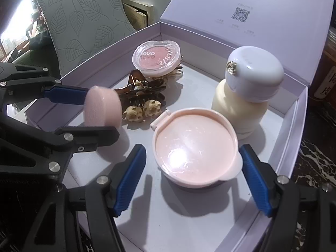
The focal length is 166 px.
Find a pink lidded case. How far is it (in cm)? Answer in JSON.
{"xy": [195, 150], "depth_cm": 10.8}
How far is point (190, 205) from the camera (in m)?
0.126
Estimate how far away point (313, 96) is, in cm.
20.0
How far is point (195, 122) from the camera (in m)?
0.122
